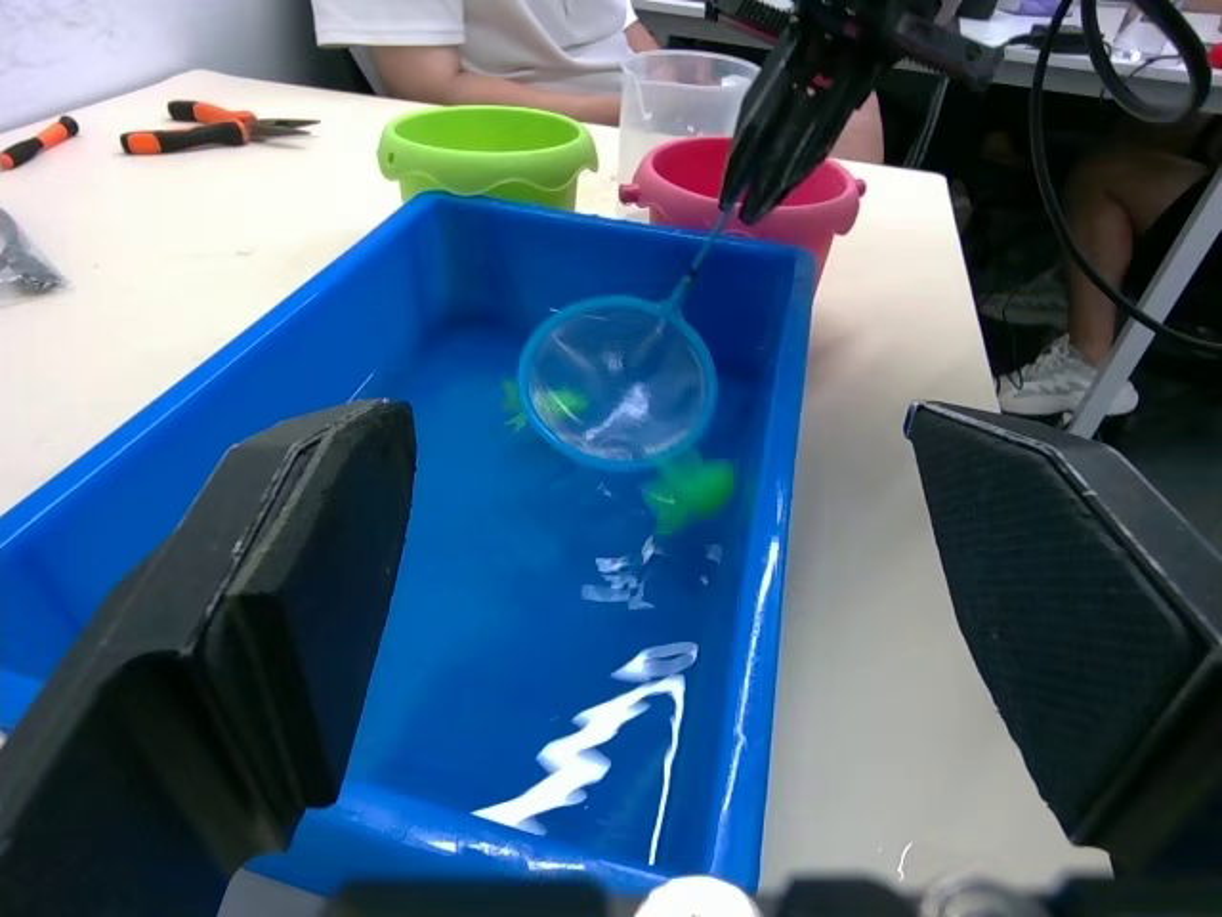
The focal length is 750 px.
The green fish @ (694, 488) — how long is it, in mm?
35 mm
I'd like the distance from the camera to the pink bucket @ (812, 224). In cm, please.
29.2 cm
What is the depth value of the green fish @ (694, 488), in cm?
27.9 cm
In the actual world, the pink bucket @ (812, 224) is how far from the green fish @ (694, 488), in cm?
11.4 cm
